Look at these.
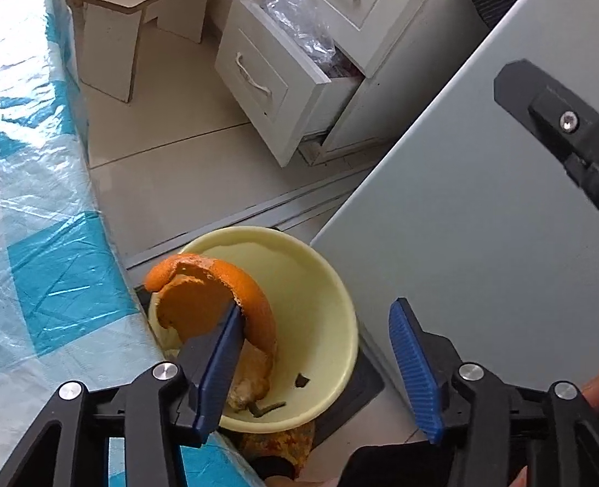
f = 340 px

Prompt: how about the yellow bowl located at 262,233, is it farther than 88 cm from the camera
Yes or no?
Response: No.

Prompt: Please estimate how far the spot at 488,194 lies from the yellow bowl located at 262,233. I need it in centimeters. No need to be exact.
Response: Approximately 24 cm.

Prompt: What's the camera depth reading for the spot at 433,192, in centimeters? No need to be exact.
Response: Approximately 35 cm.

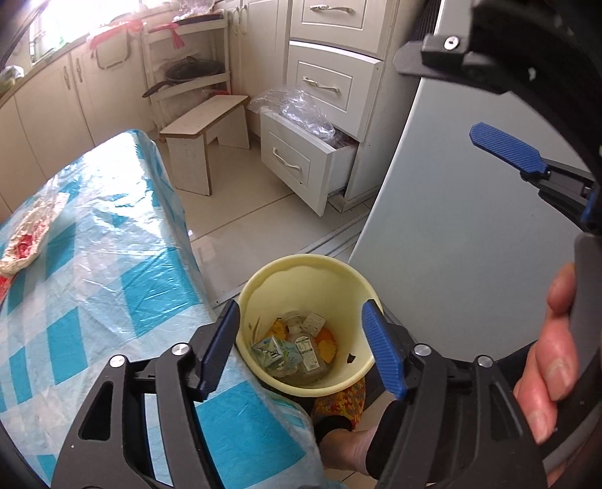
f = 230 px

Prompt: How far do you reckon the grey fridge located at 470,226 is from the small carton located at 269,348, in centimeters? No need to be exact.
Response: Approximately 36 cm.

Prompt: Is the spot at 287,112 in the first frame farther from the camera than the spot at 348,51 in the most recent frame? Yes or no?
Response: Yes.

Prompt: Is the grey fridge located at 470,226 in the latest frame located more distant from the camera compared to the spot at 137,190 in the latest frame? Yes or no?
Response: Yes.

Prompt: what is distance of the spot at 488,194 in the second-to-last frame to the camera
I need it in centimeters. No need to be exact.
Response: Approximately 30 cm.

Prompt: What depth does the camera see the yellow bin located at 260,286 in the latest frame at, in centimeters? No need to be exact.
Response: Approximately 36 cm.

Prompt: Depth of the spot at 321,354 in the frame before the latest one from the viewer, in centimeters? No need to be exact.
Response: Approximately 41 cm.

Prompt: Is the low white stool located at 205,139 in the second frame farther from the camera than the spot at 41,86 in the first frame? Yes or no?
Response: Yes.

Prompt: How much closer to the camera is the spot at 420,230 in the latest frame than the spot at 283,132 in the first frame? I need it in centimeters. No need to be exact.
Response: 27 cm.

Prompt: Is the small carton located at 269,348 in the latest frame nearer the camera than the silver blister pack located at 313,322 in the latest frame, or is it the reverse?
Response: The small carton.

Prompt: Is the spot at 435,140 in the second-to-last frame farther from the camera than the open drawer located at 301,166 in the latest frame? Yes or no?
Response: No.

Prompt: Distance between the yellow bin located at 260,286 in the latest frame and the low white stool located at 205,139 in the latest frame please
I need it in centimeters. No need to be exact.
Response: Approximately 54 cm.

